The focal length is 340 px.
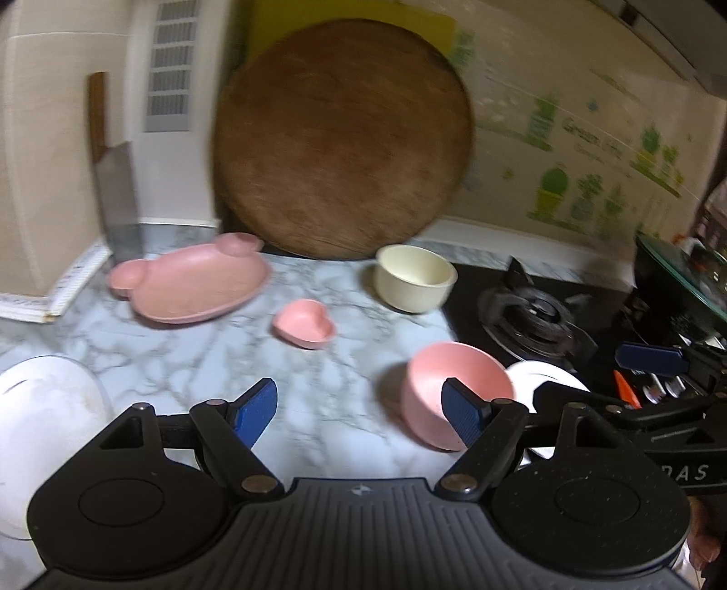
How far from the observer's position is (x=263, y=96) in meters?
0.362

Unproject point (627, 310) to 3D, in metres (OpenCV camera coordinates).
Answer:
(0.617, 0.019, 0.606)

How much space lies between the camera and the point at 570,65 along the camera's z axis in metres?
0.460

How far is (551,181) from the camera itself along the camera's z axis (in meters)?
0.618

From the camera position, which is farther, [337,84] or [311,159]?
[311,159]

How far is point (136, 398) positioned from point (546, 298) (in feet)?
1.894

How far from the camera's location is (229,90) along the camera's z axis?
0.347 m

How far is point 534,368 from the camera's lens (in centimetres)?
38.5

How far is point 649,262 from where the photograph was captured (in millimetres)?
479

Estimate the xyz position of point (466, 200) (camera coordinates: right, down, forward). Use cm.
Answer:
(21.5, -20.4, 64.0)

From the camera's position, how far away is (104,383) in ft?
0.909

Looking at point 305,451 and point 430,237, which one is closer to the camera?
point 305,451

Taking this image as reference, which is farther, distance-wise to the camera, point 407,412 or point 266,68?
point 266,68

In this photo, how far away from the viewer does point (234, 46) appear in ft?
1.195

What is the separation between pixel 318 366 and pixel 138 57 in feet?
1.613

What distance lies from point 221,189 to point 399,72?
11.60 inches

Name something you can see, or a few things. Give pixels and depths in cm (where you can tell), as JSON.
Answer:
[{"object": "cream bowl", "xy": [414, 277]}, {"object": "marble counter", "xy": [191, 363], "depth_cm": 33.0}, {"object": "pink bear-shaped plate", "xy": [196, 286], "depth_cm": 42.9}, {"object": "cleaver", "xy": [116, 191], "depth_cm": 36.2}, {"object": "round wooden board", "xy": [341, 145], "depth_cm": 42.9}, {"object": "pink bowl", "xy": [425, 381], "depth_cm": 35.7}]

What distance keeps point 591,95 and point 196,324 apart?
84.2cm
